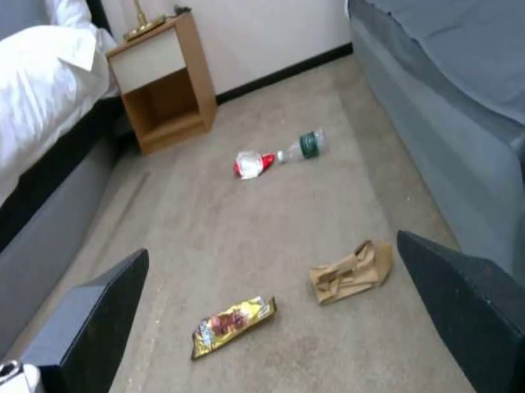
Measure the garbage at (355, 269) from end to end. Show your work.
Physical span ≈ 17.7 cm
Endpoints: (313, 285), (392, 255)
Span in pixels = √((392 − 313)² + (285 − 255)²) = 85 px
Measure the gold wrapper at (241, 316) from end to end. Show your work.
Physical span ≈ 19.9 cm
Endpoints: (193, 343), (274, 299)
Span in pixels = √((274 − 193)² + (343 − 299)²) = 92 px
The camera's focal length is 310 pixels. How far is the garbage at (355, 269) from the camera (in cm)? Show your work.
Distance from the camera = focal length × physical span ÷ span in pixels = 310 × 17.7 ÷ 85 = 64.6 cm
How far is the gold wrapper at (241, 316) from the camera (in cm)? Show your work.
Distance from the camera = focal length × physical span ÷ span in pixels = 310 × 19.9 ÷ 92 = 67.1 cm
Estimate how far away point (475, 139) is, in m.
0.477
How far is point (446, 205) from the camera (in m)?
0.672
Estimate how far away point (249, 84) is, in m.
1.894
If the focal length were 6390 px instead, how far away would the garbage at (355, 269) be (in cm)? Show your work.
Distance from the camera = focal length × physical span ÷ span in pixels = 6390 × 17.7 ÷ 85 = 1330.6 cm
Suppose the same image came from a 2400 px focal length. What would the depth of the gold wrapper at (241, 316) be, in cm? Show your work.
Distance from the camera = focal length × physical span ÷ span in pixels = 2400 × 19.9 ÷ 92 = 519.1 cm
